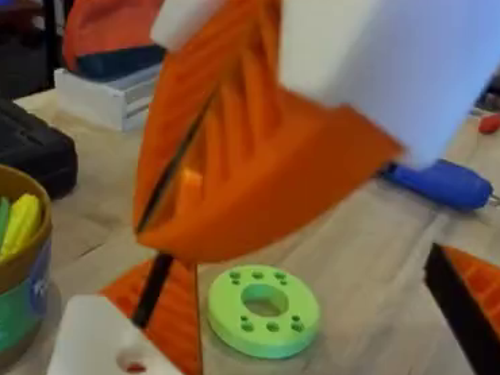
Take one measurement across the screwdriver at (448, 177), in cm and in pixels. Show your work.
Actual span ≈ 4.6 cm
Edges: (440, 202), (454, 163)
Span in the image = √((454 - 440)² + (202 - 163)²) = 41 px
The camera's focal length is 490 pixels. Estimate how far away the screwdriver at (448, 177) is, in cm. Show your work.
Distance from the camera = focal length × actual span / span in the image = 490 × 4.6 / 41 = 55.0 cm
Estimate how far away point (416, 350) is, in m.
0.39
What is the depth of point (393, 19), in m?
0.09
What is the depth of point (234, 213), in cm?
11.9
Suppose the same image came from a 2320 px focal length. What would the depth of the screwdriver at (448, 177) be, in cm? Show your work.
Distance from the camera = focal length × actual span / span in the image = 2320 × 4.6 / 41 = 260.3 cm
